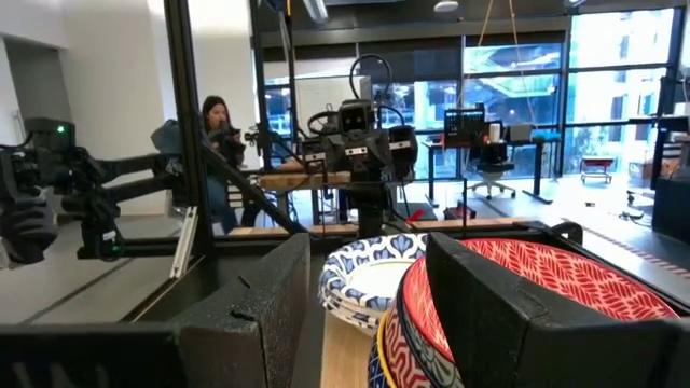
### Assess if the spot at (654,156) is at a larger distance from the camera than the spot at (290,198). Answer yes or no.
Yes.

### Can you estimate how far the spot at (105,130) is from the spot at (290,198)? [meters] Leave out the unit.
2.84

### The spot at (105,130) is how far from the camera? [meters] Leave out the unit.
3.69

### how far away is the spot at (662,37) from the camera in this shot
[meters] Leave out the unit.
4.09

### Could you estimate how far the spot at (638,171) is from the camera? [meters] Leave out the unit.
3.91

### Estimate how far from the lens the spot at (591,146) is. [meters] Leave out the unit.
4.27

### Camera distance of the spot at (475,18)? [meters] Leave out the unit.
4.30

